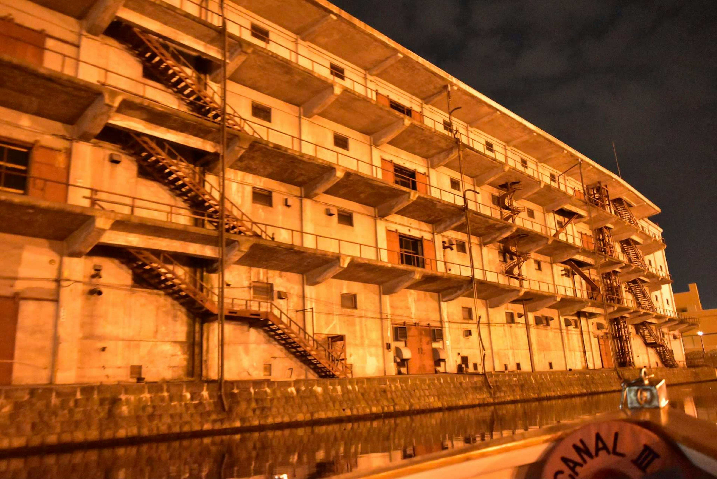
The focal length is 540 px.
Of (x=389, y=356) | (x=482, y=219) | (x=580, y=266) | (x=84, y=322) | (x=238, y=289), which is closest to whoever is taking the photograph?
(x=84, y=322)

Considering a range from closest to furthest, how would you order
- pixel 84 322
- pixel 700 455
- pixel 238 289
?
pixel 700 455 → pixel 84 322 → pixel 238 289

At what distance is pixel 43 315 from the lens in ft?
50.5

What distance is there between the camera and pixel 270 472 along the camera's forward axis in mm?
9070

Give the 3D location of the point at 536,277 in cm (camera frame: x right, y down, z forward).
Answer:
(1180, 253, 3597)

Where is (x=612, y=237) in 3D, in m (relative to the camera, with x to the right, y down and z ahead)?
(22.09, -0.16, 47.31)

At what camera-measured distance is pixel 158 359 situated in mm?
17531

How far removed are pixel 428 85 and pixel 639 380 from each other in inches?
1088

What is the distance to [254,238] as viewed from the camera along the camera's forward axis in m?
18.6

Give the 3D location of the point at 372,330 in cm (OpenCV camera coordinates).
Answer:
(63, 411, 2445)

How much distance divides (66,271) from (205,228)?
4.39 meters

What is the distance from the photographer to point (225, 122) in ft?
61.9

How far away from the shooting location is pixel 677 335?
183 ft

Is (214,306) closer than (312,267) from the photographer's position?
Yes

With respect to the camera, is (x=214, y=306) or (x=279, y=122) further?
(x=279, y=122)

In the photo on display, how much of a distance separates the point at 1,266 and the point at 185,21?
9.86 m

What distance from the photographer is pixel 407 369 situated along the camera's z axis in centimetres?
2533

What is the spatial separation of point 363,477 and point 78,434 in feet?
42.2

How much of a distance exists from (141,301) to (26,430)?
5574 mm

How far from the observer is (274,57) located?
2069 cm

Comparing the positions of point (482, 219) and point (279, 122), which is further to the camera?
point (482, 219)

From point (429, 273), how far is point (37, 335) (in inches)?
618

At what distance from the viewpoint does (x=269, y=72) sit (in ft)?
70.9
